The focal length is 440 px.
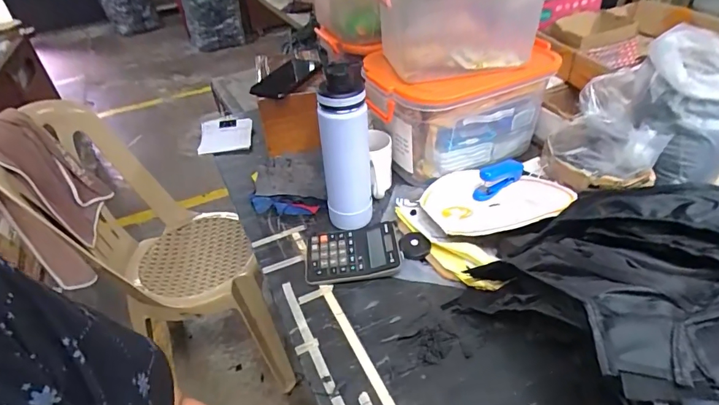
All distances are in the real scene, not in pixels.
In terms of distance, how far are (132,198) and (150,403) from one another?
2150 millimetres

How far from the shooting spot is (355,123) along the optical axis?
622 millimetres

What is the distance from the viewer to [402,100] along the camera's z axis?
731mm

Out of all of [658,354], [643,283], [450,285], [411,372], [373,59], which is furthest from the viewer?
[373,59]

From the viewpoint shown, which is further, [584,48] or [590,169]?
[584,48]

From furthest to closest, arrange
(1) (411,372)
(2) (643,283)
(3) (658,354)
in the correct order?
(1) (411,372) > (2) (643,283) > (3) (658,354)

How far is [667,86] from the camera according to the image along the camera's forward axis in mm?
694

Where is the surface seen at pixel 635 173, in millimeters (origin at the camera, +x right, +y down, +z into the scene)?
(432, -45, 685)

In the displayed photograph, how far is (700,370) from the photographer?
1.169 ft

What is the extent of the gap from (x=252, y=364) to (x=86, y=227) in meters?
0.652

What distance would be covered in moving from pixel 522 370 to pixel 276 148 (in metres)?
0.620

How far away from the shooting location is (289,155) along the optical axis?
90.9cm

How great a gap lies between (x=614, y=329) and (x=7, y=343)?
1.396ft

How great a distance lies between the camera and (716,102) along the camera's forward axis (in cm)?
65.6

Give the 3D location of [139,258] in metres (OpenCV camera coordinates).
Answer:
(-0.633, 0.160, 1.258)

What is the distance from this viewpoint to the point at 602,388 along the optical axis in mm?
465

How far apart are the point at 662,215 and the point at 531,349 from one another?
0.211 metres

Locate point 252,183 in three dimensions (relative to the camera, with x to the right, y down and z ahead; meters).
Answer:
(-0.210, -0.038, 0.858)

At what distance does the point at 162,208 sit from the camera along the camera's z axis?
1320 millimetres

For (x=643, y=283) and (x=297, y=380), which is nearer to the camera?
(x=643, y=283)

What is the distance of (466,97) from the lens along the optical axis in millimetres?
715

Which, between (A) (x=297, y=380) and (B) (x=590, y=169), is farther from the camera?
(A) (x=297, y=380)

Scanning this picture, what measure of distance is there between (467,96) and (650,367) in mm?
478
